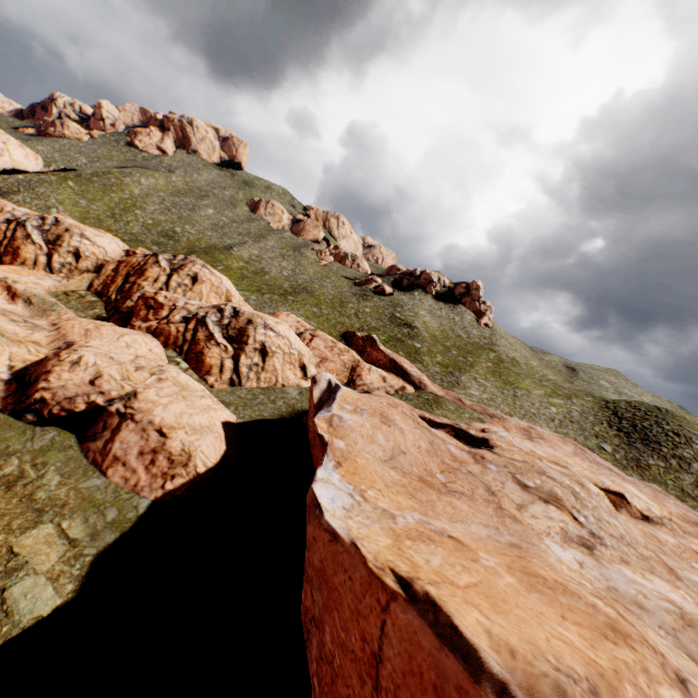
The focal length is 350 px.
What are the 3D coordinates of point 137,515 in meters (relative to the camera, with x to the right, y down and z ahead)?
(-10.80, 8.51, 17.86)

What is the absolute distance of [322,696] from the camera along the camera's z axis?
9.38m

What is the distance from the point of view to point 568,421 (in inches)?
1722

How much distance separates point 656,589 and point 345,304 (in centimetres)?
5685

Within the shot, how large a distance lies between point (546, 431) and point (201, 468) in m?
35.7

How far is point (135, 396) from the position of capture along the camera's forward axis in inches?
890

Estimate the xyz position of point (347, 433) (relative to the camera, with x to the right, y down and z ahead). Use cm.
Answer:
(-9, 465, 1919)

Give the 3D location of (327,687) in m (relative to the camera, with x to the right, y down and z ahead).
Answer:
(-0.56, 8.95, 9.23)

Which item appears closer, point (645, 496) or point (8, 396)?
point (8, 396)

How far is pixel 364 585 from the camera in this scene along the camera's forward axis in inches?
345

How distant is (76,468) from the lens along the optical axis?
19.6 metres

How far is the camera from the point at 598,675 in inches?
286

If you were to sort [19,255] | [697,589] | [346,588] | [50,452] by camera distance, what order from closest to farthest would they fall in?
[346,588] < [697,589] < [50,452] < [19,255]

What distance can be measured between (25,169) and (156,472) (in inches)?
3256

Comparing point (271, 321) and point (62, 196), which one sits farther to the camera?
point (62, 196)

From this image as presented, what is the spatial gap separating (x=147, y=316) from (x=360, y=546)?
3393 cm

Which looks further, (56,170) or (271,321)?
(56,170)

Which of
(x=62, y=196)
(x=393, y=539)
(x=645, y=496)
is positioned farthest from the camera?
(x=62, y=196)

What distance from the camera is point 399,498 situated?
47.4 ft

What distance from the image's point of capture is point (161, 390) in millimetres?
23938

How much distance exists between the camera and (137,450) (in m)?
20.4

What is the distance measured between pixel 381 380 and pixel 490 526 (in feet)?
82.6

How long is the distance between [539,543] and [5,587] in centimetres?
2099
